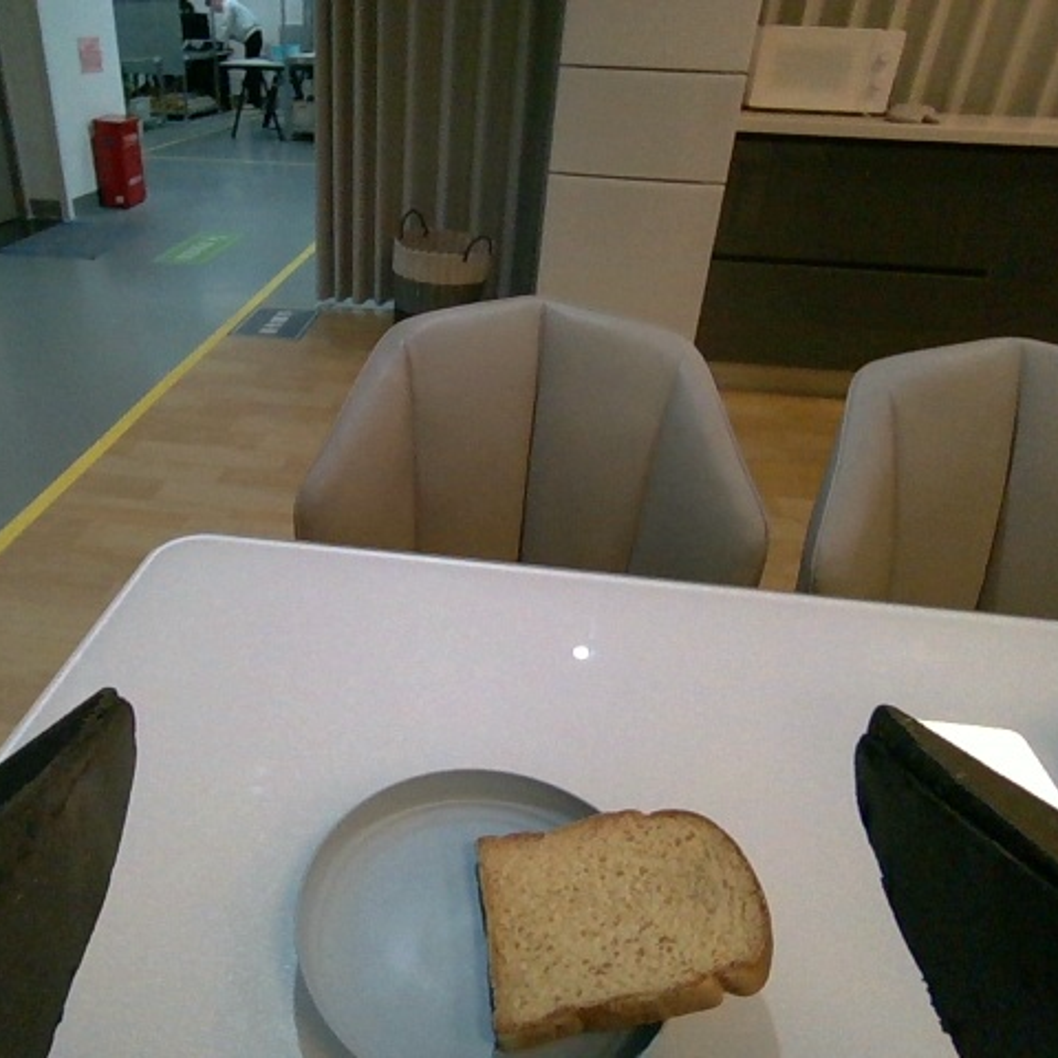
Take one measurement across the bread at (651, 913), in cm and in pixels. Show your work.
True size: about 13.3 cm
Edges: (487, 944), (760, 893)
Size in pixels = sqrt((760 - 487)^2 + (944 - 893)^2) = 278 px
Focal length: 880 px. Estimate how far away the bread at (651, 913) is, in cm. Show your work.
Depth = focal length * true size / size in pixels = 880 * 13.3 / 278 = 42.1 cm
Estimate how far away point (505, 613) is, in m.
0.75
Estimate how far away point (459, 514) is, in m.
0.98
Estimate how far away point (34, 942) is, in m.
0.08
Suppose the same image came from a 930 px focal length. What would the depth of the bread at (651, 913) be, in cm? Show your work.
Depth = focal length * true size / size in pixels = 930 * 13.3 / 278 = 44.5 cm
